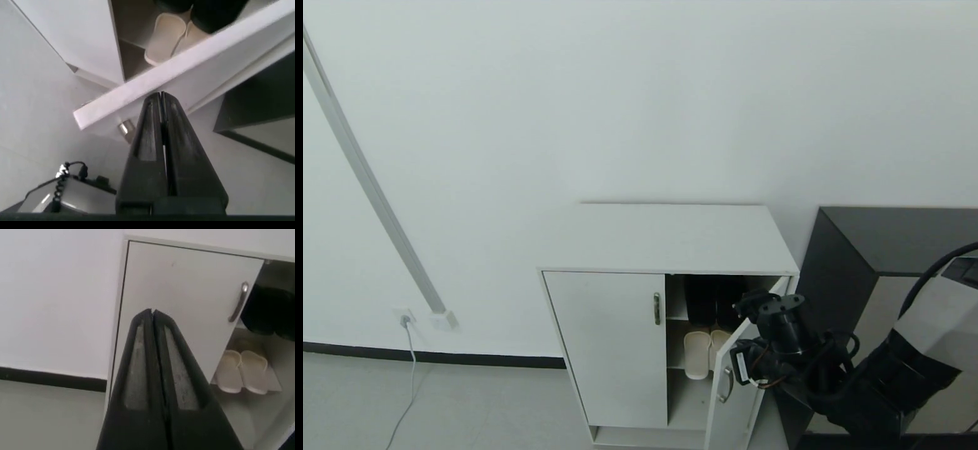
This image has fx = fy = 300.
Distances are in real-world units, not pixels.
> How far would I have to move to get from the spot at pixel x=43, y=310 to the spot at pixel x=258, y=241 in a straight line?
approx. 64.3 centimeters
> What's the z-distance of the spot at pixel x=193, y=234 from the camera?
approx. 51.6 centimeters
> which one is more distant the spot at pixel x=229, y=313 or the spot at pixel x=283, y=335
the spot at pixel x=283, y=335
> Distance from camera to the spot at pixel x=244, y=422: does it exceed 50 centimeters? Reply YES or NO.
YES
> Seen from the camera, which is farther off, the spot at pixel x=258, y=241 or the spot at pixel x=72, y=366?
the spot at pixel x=72, y=366
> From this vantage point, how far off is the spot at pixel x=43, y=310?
approx. 90.0 centimeters
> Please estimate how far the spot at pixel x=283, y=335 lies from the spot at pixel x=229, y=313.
approx. 18.8 centimeters
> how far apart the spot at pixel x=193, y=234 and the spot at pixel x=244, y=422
approx. 70.4 centimeters
